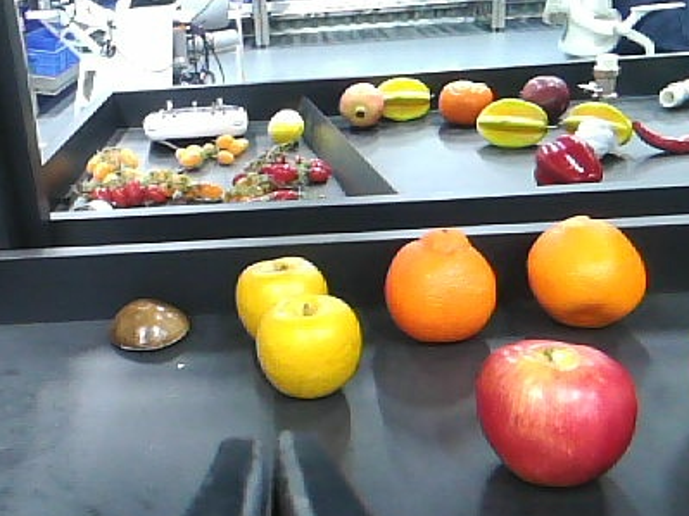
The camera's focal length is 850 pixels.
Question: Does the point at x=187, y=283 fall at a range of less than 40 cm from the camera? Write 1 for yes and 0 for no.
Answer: 0

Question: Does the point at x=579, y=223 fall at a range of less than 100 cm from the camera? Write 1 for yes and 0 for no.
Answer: 1

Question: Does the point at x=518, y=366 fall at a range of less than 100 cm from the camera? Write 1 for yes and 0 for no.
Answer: 1

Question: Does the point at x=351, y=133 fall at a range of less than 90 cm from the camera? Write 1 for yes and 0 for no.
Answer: 0

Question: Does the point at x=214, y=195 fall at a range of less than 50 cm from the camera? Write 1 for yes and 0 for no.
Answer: 0

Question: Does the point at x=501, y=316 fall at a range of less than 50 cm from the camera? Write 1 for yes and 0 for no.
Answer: 0

